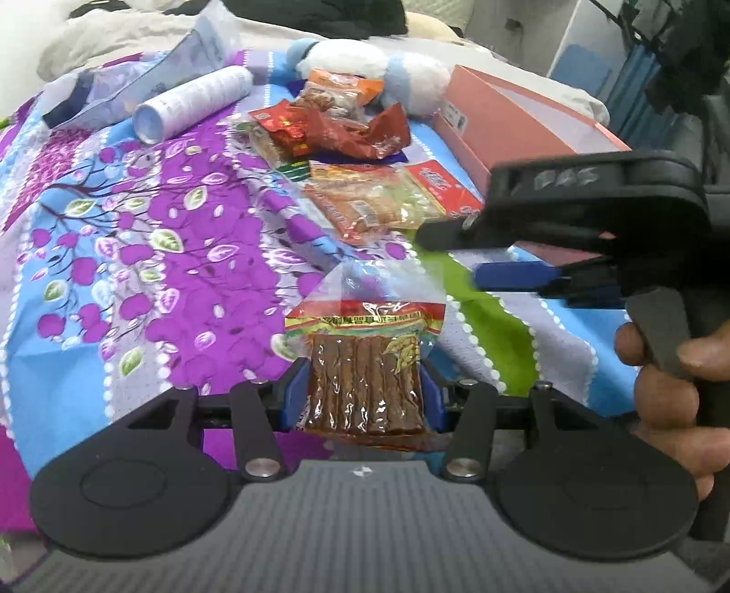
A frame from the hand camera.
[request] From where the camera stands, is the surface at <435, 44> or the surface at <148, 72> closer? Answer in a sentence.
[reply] Weighing the surface at <435, 44> against the surface at <148, 72> for camera distance, the nearer is the surface at <148, 72>.
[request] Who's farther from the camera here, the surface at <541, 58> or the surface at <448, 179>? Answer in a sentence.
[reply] Looking at the surface at <541, 58> and the surface at <448, 179>, the one further back is the surface at <541, 58>.
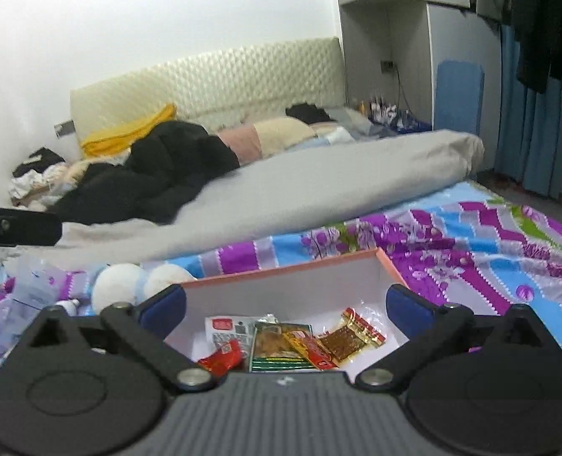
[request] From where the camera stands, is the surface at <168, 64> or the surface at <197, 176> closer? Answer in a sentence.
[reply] Weighing the surface at <168, 64> against the surface at <197, 176> for camera distance, the nearer is the surface at <197, 176>.
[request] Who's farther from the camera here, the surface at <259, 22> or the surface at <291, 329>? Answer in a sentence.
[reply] Looking at the surface at <259, 22> and the surface at <291, 329>, the one further back is the surface at <259, 22>.
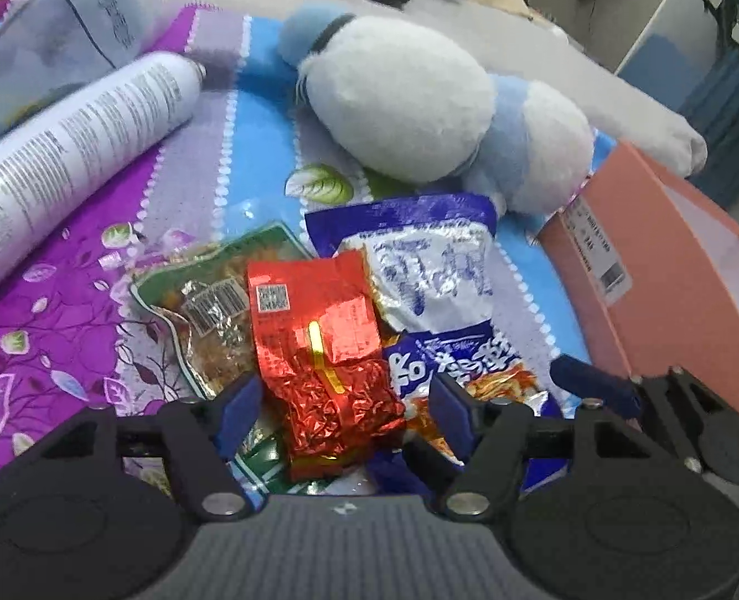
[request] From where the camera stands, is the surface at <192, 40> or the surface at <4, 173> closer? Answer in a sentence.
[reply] Weighing the surface at <192, 40> against the surface at <4, 173> for camera distance, the nearer is the surface at <4, 173>.
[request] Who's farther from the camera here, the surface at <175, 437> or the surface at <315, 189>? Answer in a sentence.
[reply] Looking at the surface at <175, 437> and the surface at <315, 189>, the one further back is the surface at <315, 189>.
